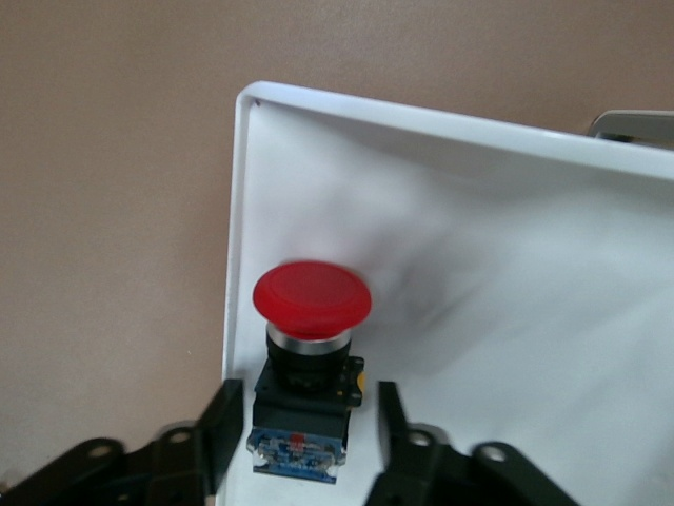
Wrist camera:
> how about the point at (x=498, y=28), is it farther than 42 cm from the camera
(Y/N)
N
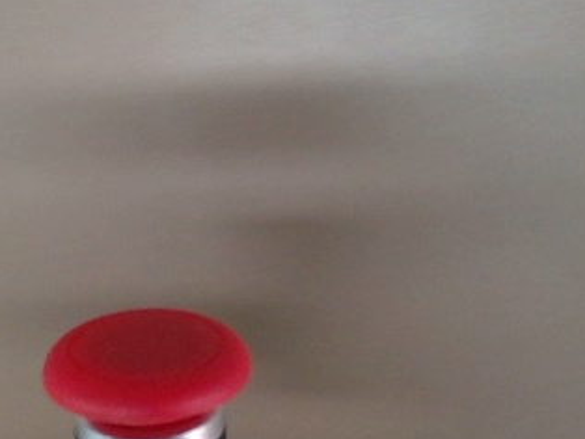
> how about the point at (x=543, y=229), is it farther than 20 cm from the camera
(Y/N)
Y
